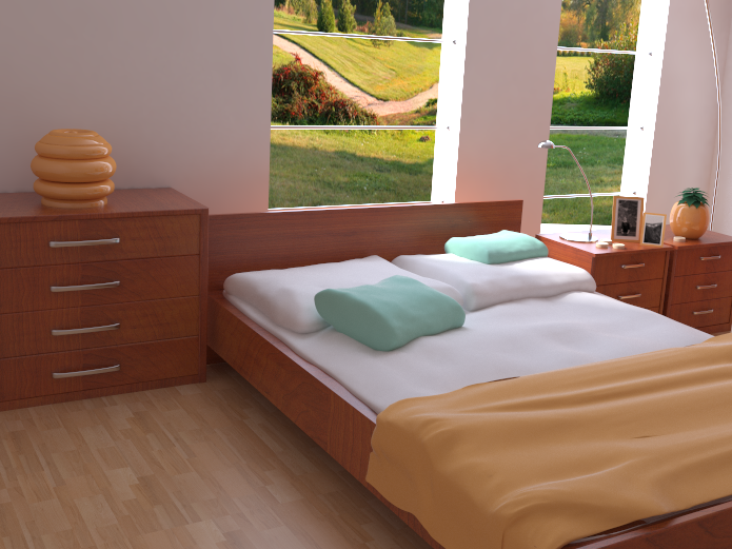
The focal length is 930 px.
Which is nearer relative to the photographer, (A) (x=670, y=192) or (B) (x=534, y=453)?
(B) (x=534, y=453)

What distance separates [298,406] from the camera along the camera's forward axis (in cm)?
274

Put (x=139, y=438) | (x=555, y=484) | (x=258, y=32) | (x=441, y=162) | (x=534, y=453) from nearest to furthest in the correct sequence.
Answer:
(x=555, y=484), (x=534, y=453), (x=139, y=438), (x=258, y=32), (x=441, y=162)

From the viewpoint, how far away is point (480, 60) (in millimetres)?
4027

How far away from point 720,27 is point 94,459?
3.72 metres

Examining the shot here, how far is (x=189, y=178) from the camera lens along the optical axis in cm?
353

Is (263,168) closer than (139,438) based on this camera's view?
No

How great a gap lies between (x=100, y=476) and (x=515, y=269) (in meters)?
1.67

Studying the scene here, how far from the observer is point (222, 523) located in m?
2.40

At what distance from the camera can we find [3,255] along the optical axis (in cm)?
289

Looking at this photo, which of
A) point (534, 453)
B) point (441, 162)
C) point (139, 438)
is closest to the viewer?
point (534, 453)

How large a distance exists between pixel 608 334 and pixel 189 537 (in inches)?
59.4

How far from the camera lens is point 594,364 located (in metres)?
2.67

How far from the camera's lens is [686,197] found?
4034mm

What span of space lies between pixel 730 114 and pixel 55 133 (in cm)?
340

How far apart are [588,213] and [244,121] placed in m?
3.71

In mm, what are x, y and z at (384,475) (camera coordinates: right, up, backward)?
(47, -492, -2305)

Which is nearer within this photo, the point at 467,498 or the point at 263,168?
the point at 467,498

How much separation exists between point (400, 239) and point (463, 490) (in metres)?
1.84

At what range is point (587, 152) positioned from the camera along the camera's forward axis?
6.55 meters

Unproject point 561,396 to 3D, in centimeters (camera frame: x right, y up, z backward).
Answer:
(50, -31, -240)

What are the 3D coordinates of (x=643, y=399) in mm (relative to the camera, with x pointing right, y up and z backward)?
(721, -326, -2411)

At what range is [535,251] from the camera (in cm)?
364
